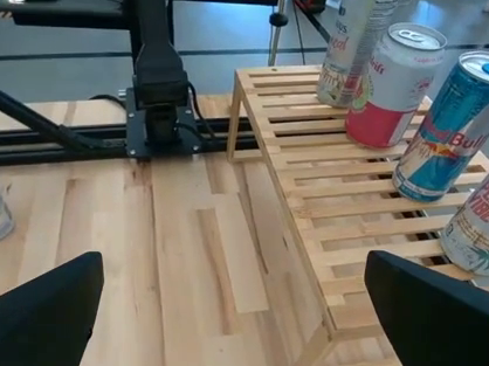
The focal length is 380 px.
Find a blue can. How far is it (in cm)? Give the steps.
Location: (488, 80)
Opposite edges: (430, 110), (484, 143)
Size in the image = √((484 - 430)² + (143 - 110)²) = 63 px
True size ≈ 5.2 cm
Depth = focal length × true size / size in the image = 380 × 5.2 / 63 = 31.4 cm
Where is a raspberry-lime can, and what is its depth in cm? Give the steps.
Location: (410, 53)
Opposite edges: (365, 71), (422, 99)
Size in the image = √((422 - 365)² + (99 - 71)²) = 64 px
True size ≈ 6.2 cm
Depth = focal length × true size / size in the image = 380 × 6.2 / 64 = 36.8 cm
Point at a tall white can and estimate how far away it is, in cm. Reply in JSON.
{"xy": [371, 27], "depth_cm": 40.7}
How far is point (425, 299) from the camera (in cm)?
8.2
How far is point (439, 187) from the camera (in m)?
0.36
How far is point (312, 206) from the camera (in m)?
0.37
